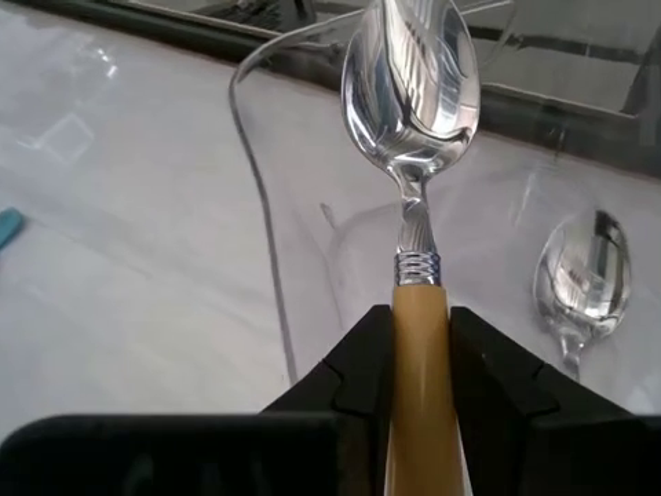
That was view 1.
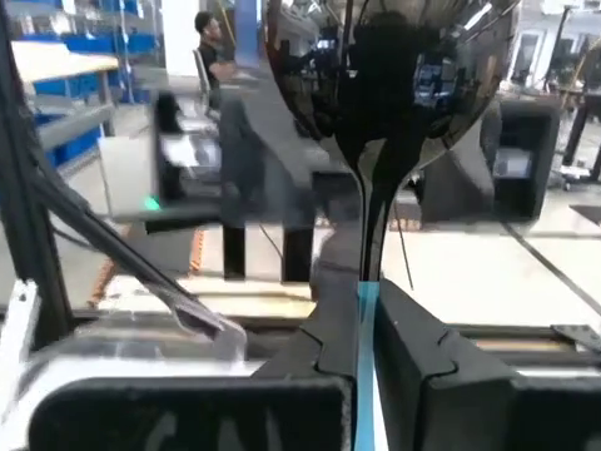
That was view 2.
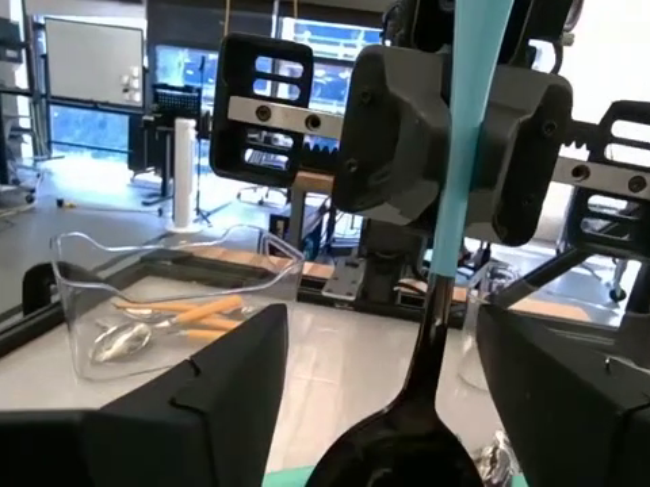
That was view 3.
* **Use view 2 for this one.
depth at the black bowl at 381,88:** 86 mm.
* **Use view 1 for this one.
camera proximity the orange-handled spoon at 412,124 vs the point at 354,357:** The point at 354,357.
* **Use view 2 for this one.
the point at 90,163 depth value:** 2833 mm.
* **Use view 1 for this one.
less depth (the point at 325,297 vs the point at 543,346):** The point at 543,346.
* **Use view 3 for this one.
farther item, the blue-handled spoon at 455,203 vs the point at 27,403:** The point at 27,403.
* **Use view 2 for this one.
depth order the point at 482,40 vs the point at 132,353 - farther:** The point at 132,353.
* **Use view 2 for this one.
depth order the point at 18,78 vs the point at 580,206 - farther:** The point at 580,206.
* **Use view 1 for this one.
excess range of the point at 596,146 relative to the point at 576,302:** 49 mm.
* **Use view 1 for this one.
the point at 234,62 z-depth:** 367 mm.
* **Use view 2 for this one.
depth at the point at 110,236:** 456 mm.
